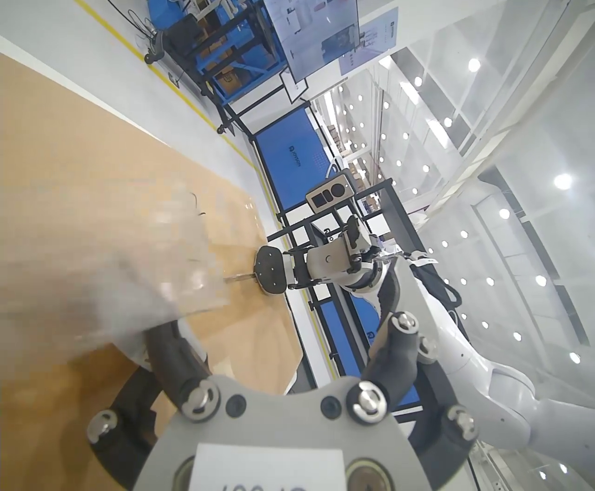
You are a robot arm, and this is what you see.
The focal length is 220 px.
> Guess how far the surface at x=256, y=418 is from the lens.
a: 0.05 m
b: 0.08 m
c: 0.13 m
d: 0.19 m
a: 0.05 m
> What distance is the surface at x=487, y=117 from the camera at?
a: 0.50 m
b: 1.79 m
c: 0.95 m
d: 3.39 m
d: 3.39 m
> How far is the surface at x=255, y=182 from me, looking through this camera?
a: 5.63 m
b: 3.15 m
b: 3.15 m
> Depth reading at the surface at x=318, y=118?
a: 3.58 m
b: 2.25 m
a: 3.58 m
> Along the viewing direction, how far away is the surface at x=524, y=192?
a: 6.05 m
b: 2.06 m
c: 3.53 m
c: 3.53 m
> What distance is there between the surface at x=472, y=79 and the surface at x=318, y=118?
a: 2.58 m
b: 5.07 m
a: 2.58 m
